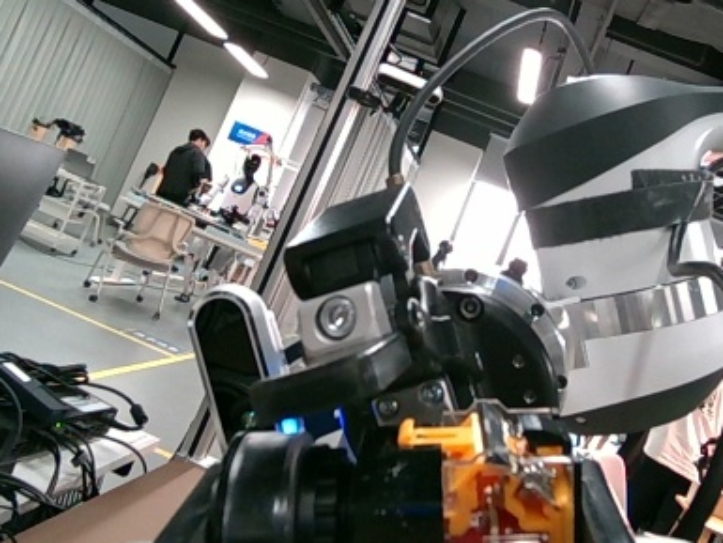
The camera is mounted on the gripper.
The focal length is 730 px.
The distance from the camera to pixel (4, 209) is 42.3 inches.
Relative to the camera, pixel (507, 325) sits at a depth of 9.0 inches.
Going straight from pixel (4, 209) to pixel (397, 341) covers 40.9 inches.
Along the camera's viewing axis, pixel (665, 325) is 13.2 inches out.
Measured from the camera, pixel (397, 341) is 6.6 inches away.
